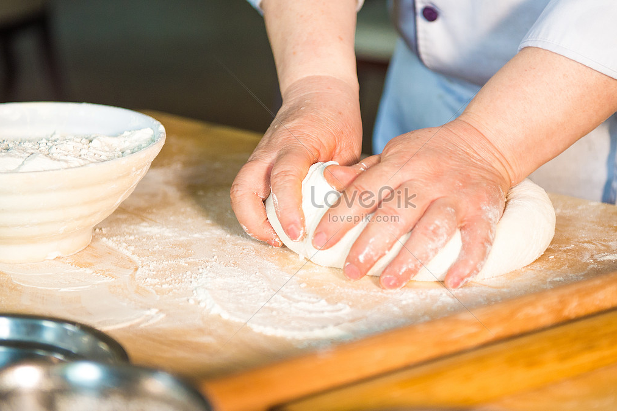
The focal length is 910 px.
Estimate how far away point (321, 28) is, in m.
1.007
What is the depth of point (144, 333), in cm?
71.5
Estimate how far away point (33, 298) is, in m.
0.758
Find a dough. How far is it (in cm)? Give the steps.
Location: (502, 258)
Opposite edges: (269, 221), (553, 236)
Size in pixels = √((553 − 269)² + (236 − 221)²) = 284 px
Physical size ≈ 26.0 cm
Distance from the camera = focal length × physical size ÷ size in pixels = 910 × 26.0 ÷ 284 = 83.3 cm
